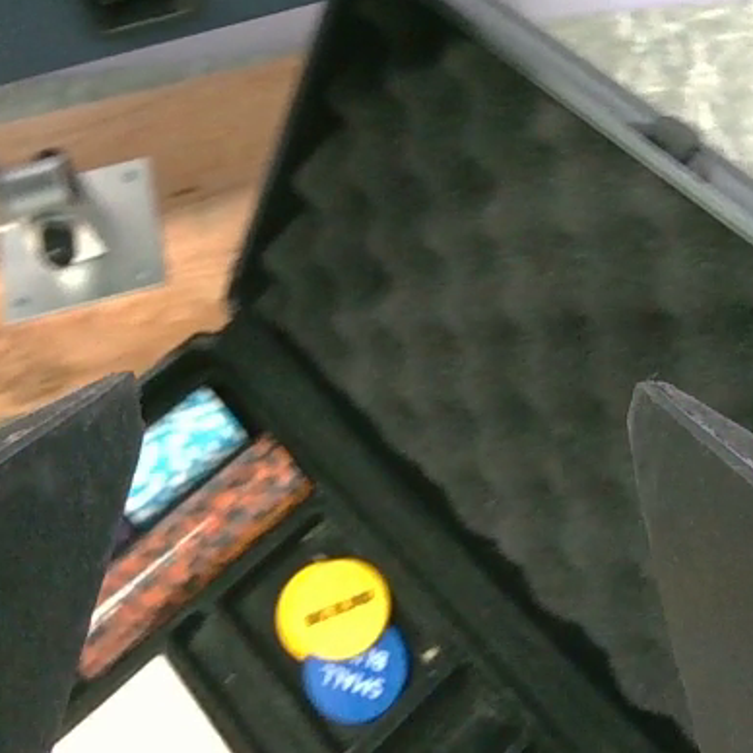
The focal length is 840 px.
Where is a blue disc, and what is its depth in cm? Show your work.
Position in the image: (354, 687)
Endpoints: (311, 701), (409, 663)
Span in the image = sqrt((409 - 311)^2 + (701 - 663)^2) = 105 px
Real span: about 4.9 cm
Distance = focal length * real span / span in the image = 840 * 4.9 / 105 = 39.2 cm
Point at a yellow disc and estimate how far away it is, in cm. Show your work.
Position in the image: (332, 616)
Endpoints: (276, 610), (391, 610)
Span in the image = 391 - 276 = 115 px
Real span: about 5.9 cm
Distance = focal length * real span / span in the image = 840 * 5.9 / 115 = 43.1 cm
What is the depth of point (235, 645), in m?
0.41
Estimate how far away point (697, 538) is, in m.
0.11
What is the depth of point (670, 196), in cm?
29.1
